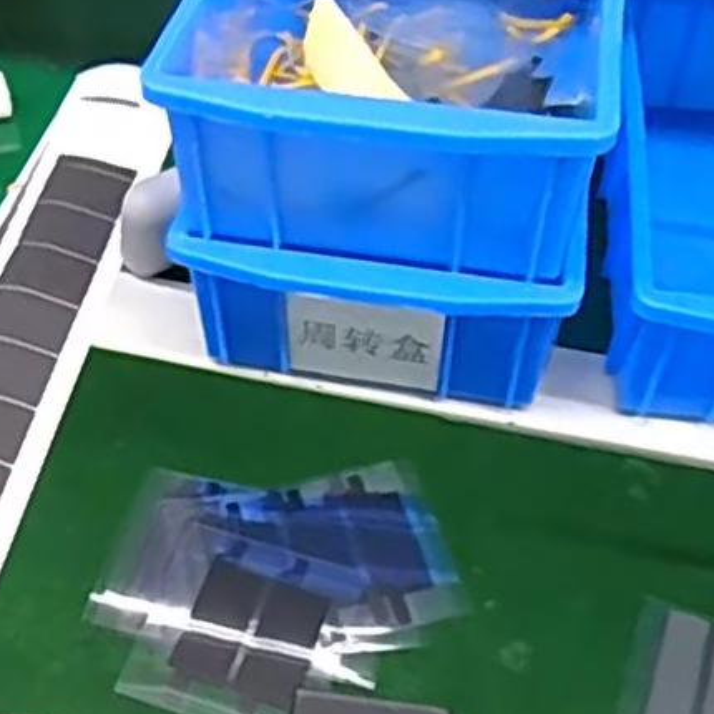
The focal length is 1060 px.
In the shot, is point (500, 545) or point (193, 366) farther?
point (193, 366)

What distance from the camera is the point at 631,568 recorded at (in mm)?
347

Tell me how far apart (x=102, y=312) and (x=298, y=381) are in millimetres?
85

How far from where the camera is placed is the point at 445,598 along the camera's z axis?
1.116ft

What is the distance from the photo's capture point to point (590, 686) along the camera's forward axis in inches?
12.64

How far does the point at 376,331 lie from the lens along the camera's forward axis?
368 mm

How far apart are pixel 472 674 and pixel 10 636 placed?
14.5 cm

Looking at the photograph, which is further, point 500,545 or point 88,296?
point 88,296

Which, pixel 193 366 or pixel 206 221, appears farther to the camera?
pixel 193 366

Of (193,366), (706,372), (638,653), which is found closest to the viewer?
(638,653)

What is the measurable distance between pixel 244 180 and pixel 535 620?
16.4cm

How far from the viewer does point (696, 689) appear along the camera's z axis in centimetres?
32.1

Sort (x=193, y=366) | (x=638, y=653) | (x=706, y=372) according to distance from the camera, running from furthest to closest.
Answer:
(x=193, y=366)
(x=706, y=372)
(x=638, y=653)

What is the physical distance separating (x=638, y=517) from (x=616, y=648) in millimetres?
51

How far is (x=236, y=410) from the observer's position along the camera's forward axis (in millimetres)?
392

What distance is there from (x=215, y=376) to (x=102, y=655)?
0.387 feet

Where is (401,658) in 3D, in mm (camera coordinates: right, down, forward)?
(13, 93, 328)

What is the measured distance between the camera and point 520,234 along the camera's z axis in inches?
12.69

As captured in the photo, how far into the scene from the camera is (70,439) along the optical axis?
38.0cm

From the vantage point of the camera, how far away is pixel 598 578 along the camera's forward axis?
0.345m

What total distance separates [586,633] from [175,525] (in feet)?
0.449

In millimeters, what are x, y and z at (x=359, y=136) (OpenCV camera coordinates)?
(0, -61, 299)

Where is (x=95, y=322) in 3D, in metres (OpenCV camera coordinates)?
(-0.103, -0.013, 0.414)
